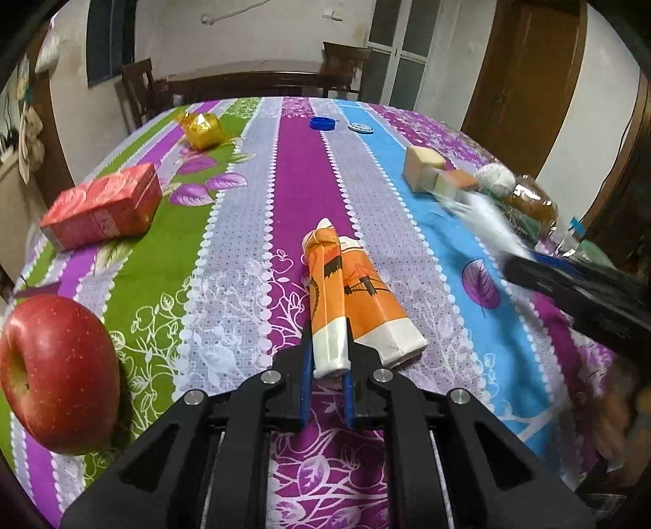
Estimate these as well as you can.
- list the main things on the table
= apple, red box, gold wrapper, orange and white packet, blue cap, blocks
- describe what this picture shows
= A black gripper reaches for an orange and white packet on a table with a colorful striped cloth, with an apple, a red box and other small items around it.
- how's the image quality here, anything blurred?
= The tabletop is fairly clear, but the right side near the gripper has some motion blur.
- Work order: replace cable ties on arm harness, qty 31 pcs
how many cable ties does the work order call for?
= It calls for 31 pcs.
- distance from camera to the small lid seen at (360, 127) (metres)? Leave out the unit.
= 0.358
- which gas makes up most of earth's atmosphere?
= nitrogen
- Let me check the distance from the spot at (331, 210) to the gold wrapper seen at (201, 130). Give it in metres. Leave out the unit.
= 0.204
